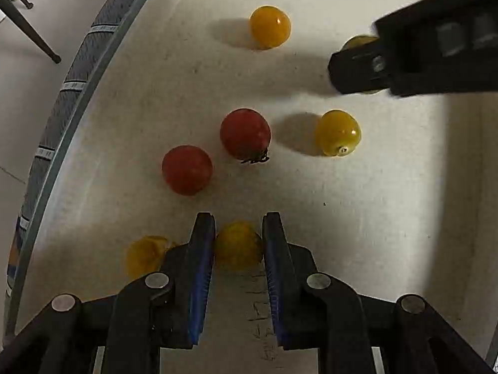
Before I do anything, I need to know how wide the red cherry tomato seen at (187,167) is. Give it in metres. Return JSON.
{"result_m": 0.020}
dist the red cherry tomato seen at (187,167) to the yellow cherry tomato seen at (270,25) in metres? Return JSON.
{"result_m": 0.081}
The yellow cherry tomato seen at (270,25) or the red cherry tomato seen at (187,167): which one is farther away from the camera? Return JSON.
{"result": "yellow cherry tomato"}
